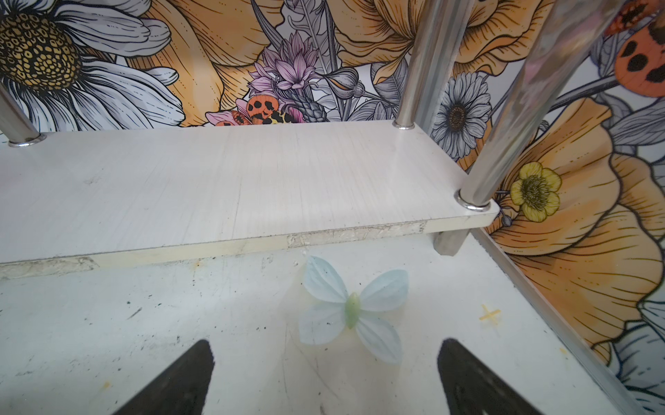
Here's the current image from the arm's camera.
if the hand moves 0.2 m straight ahead, does it still fall short of the metal post near (578,19) no
To center the gripper on the metal post near (578,19), go left or right? Answer in a sentence. The metal post near (578,19) is positioned to the gripper's right.
In the wrist camera's image, what's the vertical gap between the metal post near (578,19) and the gripper's pointing direction? (Unit: m) No need to be exact. Answer in a sentence. From the hand camera's perspective, the metal post near (578,19) is offset from the gripper centerline by 0.12 m up.
